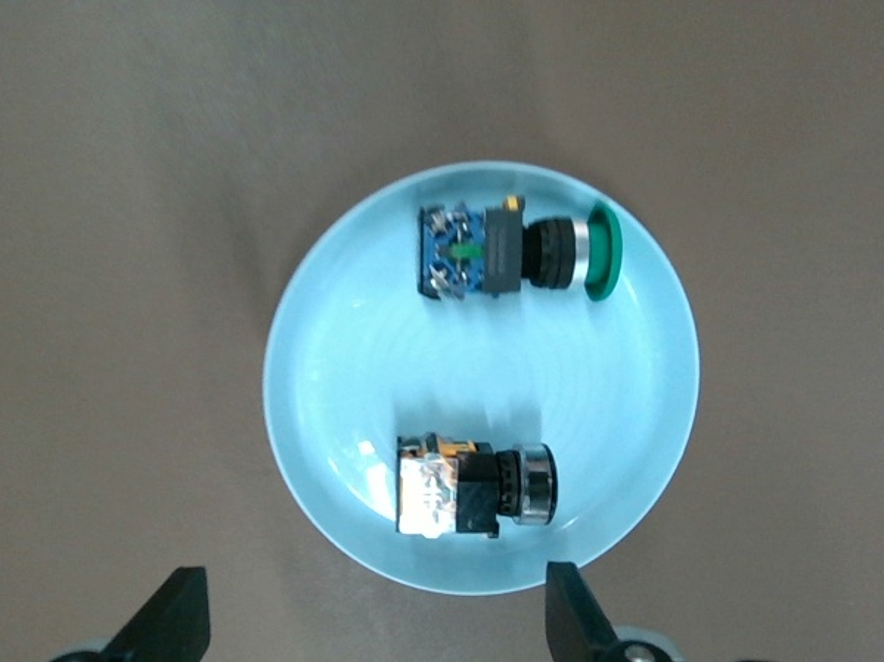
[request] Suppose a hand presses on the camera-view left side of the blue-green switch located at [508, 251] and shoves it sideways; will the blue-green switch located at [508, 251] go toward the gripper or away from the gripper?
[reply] Away from the gripper
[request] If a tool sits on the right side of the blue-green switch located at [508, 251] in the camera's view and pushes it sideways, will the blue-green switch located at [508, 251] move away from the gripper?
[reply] No
